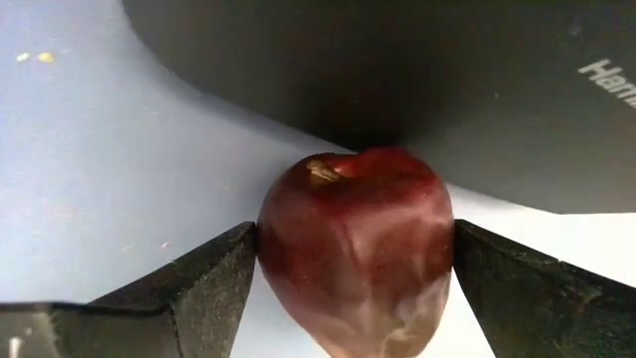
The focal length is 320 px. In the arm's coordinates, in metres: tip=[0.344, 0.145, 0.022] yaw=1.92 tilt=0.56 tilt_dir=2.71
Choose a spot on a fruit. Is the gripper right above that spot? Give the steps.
Fruit: pixel (356, 217)
Going straight down, the gripper lands at: (350, 238)
Gap right in the image ≈ -0.010 m
Gap up in the image ≈ 0.009 m
Image right, in the arm's axes = (cos(yaw), sin(yaw)) = (cos(1.92), sin(1.92)) = (-0.342, 0.940)
Image up, in the arm's axes = (-sin(yaw), cos(yaw)) = (-0.940, -0.342)
Move = gap right × image right + gap up × image up = -0.010 × (-0.342, 0.940) + 0.009 × (-0.940, -0.342) = (-0.005, -0.012) m
New position = tip + move = (0.344, 0.145) + (-0.005, -0.012) = (0.339, 0.133) m
Distance to move = √((-0.005)² + (-0.012)²) = 0.013 m
Lined up (within 0.02 m)? 0.013 < 0.02, so yes
